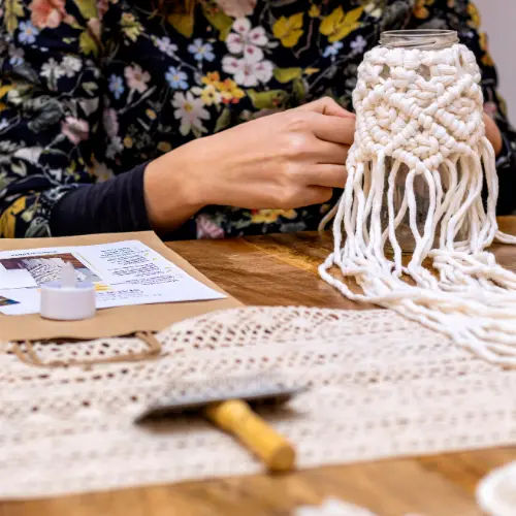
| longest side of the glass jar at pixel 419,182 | 7.1 inches |
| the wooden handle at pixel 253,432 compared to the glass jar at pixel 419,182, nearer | the wooden handle |
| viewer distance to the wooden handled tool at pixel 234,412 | 31.5 inches |
